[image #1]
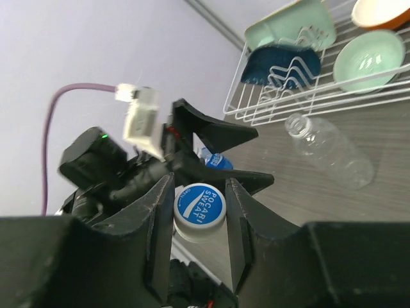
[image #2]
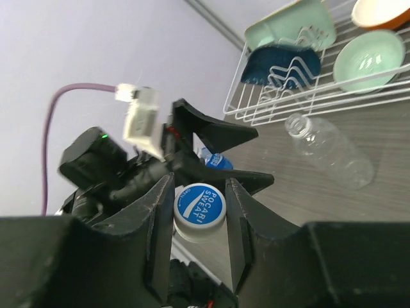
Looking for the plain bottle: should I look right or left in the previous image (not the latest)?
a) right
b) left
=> a
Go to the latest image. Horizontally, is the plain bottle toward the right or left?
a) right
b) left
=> a
